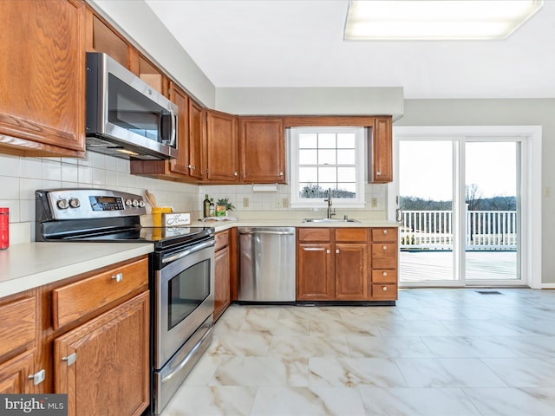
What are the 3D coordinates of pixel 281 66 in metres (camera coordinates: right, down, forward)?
(0.04, -1.35, 3.21)

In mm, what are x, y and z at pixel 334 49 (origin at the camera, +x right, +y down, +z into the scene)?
(481, -1341, 2852)

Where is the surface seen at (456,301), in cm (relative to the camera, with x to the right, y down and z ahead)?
(193, 100, 362)

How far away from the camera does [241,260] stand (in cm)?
346

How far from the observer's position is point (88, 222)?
2.02 meters

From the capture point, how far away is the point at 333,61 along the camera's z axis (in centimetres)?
310

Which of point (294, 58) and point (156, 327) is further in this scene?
point (294, 58)

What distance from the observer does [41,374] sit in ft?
3.23

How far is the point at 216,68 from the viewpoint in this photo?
3285 mm

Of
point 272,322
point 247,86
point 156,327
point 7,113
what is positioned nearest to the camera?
point 7,113

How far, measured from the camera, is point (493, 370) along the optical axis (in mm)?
2109

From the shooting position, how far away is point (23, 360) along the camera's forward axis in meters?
0.92

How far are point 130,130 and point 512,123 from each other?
14.4 feet

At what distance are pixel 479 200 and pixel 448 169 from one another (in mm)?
574

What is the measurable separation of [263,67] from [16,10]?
7.41 ft

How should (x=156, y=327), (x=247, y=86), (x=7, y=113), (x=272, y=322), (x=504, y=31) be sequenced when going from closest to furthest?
(x=7, y=113), (x=156, y=327), (x=504, y=31), (x=272, y=322), (x=247, y=86)

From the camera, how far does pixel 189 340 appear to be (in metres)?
2.01

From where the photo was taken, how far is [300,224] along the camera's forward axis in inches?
137

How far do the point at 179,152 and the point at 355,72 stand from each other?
6.20ft

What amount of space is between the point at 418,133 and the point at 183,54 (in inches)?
113

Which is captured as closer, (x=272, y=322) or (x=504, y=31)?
(x=504, y=31)

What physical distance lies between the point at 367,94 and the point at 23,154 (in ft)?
10.5

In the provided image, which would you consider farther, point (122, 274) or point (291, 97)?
point (291, 97)
